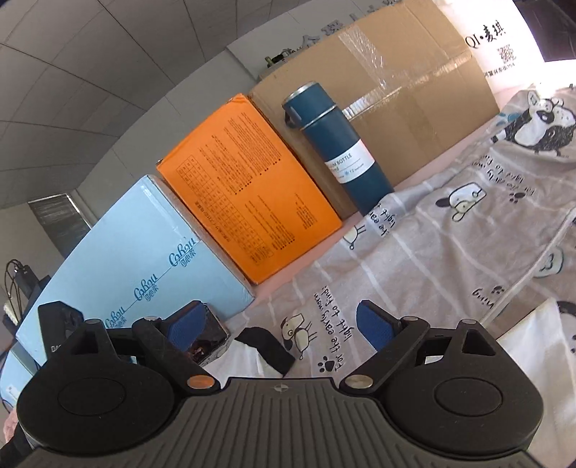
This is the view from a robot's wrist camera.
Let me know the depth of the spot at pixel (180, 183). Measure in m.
0.434 m
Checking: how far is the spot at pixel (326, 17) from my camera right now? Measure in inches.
126.0 in
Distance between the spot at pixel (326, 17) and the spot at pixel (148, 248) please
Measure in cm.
468.3 cm
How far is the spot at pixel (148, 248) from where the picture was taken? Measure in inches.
15.4 in
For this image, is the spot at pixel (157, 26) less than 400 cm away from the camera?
Yes
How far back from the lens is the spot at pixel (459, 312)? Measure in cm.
16.3 cm
